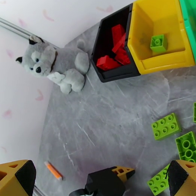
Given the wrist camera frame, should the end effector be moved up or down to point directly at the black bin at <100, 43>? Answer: Up.
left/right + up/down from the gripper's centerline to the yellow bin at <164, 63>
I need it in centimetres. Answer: 11.4 cm to the right, 0.7 cm up.
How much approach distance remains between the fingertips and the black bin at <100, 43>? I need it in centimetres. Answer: 36.2 cm.
